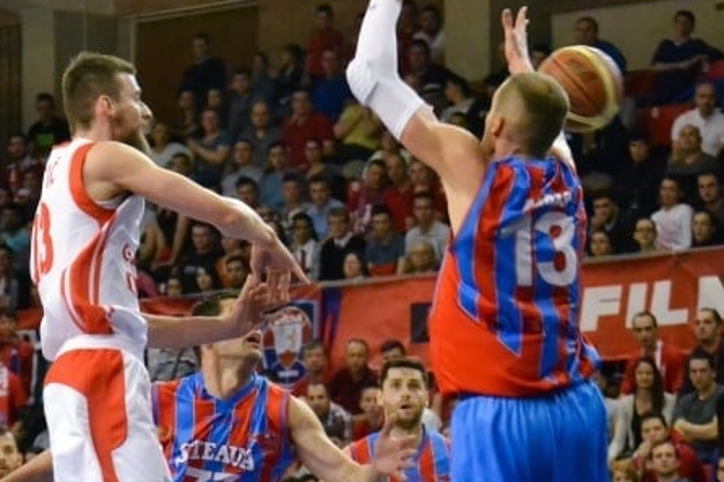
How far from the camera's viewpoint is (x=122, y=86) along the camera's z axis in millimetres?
7927

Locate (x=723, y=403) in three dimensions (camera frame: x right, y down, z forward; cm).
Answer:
(250, 113, 1635)

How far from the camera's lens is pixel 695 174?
19.5m

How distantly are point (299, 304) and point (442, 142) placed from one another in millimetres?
12157

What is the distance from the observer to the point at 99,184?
25.2ft

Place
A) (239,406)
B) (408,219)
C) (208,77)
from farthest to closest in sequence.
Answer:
(208,77), (408,219), (239,406)

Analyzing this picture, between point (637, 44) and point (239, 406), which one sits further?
point (637, 44)

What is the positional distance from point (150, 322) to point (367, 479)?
42.4 inches

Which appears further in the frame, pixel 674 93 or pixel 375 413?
pixel 674 93

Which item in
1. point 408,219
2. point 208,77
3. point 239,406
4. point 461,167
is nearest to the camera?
point 461,167

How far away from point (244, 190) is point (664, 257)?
5.37 m

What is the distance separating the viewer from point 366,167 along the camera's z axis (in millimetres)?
21442

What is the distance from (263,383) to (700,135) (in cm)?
1107

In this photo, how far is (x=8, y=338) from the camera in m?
20.7

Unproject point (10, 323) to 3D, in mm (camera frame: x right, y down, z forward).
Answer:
(-3156, 742, 20894)

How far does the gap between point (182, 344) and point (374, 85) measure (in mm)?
1530

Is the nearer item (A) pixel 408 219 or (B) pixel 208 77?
(A) pixel 408 219

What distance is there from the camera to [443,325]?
747 centimetres

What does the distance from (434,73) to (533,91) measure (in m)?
15.5

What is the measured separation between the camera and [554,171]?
7430 mm

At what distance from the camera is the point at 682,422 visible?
16377 mm

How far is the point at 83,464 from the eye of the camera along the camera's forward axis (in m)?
7.55

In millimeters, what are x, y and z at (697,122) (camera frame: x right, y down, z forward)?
(2816, -994, 19928)
